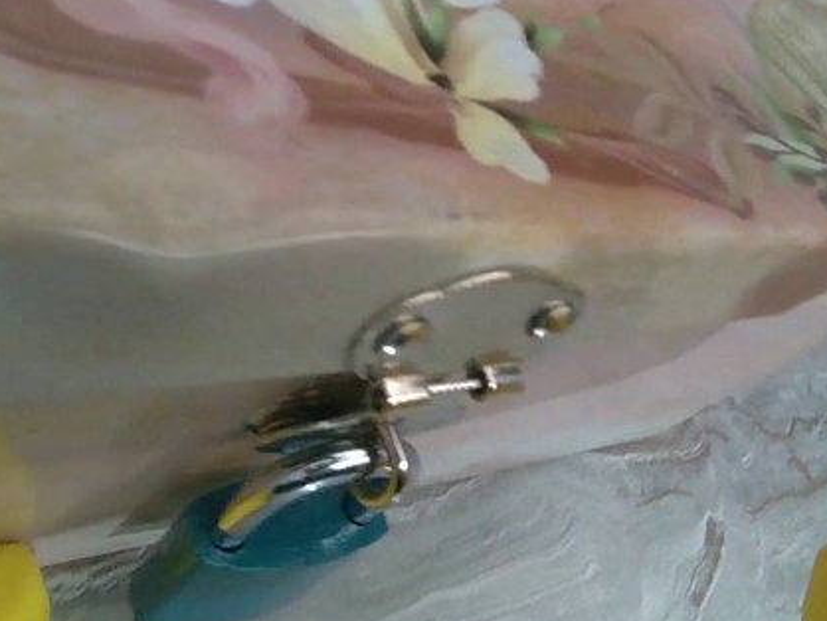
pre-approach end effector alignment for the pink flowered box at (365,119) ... left: 4 millimeters and up: 58 millimeters
